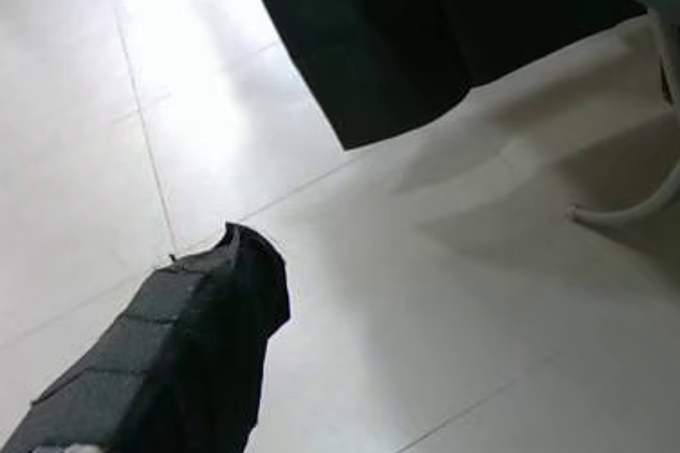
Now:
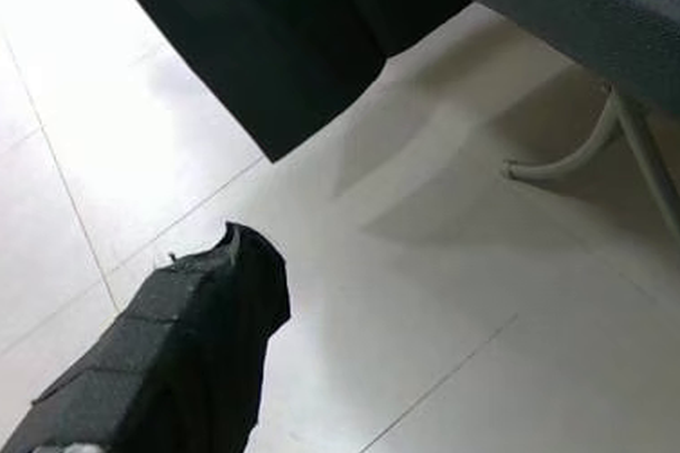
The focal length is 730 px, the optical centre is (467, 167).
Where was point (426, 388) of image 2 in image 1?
[465, 403]
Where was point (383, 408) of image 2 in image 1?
[421, 416]
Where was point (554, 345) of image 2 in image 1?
[594, 382]
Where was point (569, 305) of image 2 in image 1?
[613, 347]
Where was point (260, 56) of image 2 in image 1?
[362, 70]
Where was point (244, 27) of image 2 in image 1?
[353, 41]
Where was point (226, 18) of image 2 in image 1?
[339, 31]
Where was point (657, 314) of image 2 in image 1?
out of view
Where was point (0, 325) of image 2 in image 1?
[77, 282]
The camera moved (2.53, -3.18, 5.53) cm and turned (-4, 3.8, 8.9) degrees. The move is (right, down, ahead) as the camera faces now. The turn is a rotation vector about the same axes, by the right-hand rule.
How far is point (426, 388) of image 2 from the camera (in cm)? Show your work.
In image 1: (465, 403)
Lens distortion: small
Corrected for the turn = (465, 403) rotated by (4, -3.8, -8.9) degrees = (449, 349)
Disparity in y = 349 - 388 = -39 px
Pixels from centre = 349 - 167 = 182 px
Depth = (focal length * move down - pixels from centre * move ahead) / disparity = (730 * (-3.18) - 182 * 5.53) / (-39) = (-2321.4 - 1006.46) / (-39) = -3327.86 / (-39) = 85.3 cm
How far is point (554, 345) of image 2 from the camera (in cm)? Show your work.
In image 1: (594, 382)
Lens distortion: small
Corrected for the turn = (594, 382) rotated by (4, -3.8, -8.9) degrees = (570, 308)
Disparity in y = 308 - 345 = -37 px
Pixels from centre = 308 - 167 = 141 px
Depth = (focal length * move down - pixels from centre * move ahead) / disparity = (730 * (-3.18) - 141 * 5.53) / (-37) = (-2321.4 - 779.73) / (-37) = -3101.13 / (-37) = 83.8 cm
